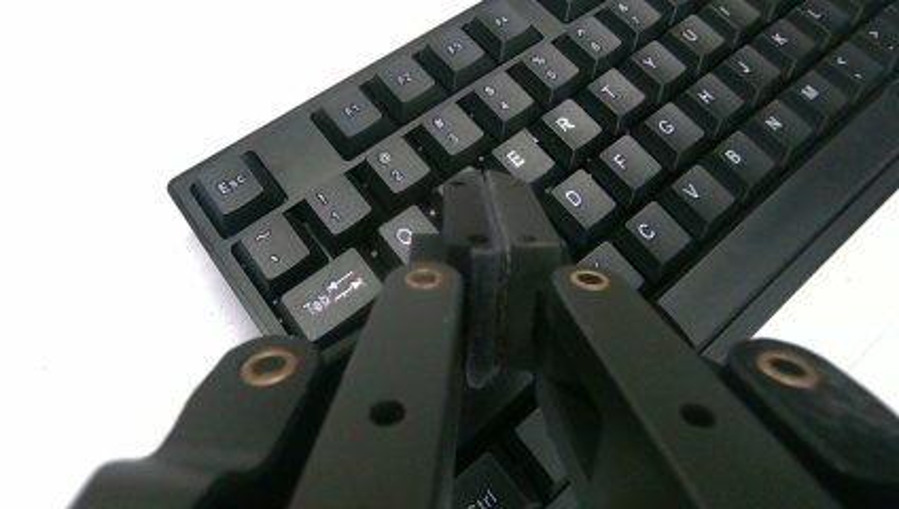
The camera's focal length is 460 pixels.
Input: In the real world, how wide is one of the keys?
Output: Roughly 1.6 cm
